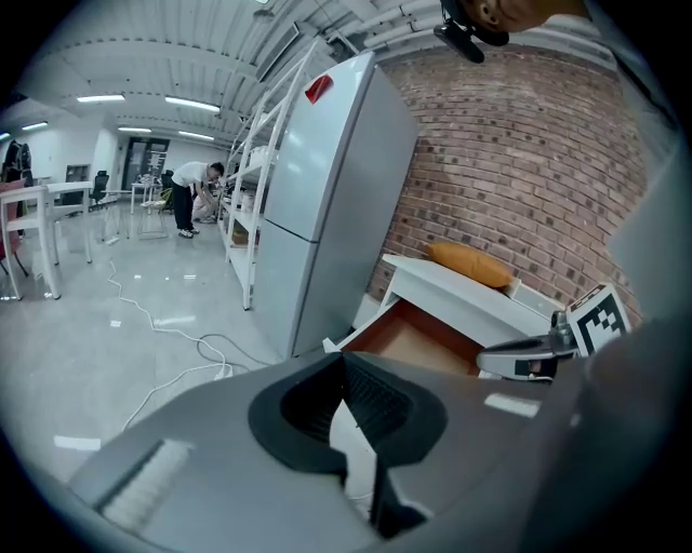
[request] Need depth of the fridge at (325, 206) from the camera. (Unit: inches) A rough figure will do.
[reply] around 22 inches
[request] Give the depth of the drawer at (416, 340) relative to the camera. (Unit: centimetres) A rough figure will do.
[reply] around 45 centimetres
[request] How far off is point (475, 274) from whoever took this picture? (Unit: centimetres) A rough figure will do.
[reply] around 57 centimetres
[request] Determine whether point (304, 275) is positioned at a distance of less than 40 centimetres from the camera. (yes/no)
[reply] no
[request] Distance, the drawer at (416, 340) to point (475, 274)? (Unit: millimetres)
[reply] around 392 millimetres
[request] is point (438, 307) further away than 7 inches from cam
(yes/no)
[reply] yes
